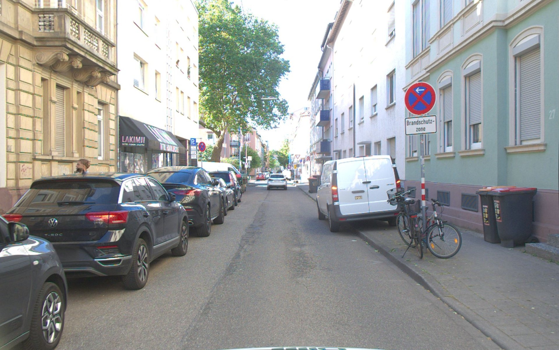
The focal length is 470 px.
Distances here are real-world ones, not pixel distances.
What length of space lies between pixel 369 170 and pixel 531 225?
4.26 metres

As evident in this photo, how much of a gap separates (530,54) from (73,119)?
12.7 metres

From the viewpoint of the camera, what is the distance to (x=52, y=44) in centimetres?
1211

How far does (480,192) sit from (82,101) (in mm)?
12487

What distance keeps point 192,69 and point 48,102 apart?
899 inches

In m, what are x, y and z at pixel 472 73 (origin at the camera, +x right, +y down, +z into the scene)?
(4.63, -2.29, 11.55)

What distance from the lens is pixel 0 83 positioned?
11.4 metres

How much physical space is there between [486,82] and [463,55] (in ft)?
5.30

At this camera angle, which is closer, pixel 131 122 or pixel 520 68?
pixel 520 68

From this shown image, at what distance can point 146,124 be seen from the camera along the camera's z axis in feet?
70.3

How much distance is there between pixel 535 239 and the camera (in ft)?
28.0

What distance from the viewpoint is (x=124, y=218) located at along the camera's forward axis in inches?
234

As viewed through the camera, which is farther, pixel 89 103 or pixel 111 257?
pixel 89 103

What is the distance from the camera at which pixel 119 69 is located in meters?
19.1

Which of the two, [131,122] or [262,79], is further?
[262,79]

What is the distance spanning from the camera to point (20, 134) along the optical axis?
11.8 meters

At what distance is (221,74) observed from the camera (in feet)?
170

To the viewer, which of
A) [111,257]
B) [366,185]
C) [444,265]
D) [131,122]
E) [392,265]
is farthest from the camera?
[131,122]

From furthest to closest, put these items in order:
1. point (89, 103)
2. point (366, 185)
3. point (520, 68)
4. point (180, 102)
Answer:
point (180, 102), point (89, 103), point (366, 185), point (520, 68)

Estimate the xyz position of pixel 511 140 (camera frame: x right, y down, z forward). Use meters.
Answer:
(4.85, -0.64, 10.00)

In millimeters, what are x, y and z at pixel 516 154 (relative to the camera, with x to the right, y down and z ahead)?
(4831, -345, 9753)

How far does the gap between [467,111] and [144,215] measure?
878cm

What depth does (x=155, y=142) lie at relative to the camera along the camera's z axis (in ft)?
67.1
